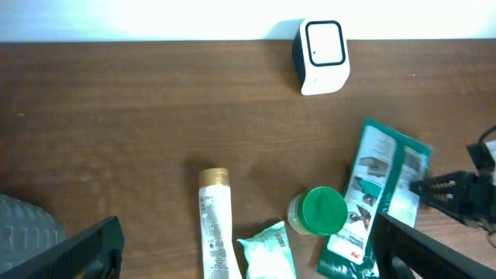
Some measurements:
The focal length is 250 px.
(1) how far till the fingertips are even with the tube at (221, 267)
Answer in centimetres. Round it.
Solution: It's 16 centimetres.
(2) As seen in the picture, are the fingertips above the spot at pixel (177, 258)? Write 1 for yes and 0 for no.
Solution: 1.
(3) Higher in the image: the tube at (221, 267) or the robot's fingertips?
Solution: The robot's fingertips are higher in the image.
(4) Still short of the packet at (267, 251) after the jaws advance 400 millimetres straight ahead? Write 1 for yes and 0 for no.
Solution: 0
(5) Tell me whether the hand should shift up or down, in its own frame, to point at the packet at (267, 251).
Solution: Move down.
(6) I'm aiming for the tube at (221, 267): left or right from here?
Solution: It's left for the tube at (221, 267).
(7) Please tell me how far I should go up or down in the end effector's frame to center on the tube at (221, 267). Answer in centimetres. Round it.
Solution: Go 24 centimetres down.
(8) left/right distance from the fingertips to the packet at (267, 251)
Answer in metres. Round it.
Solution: It's 0.03 metres to the right.
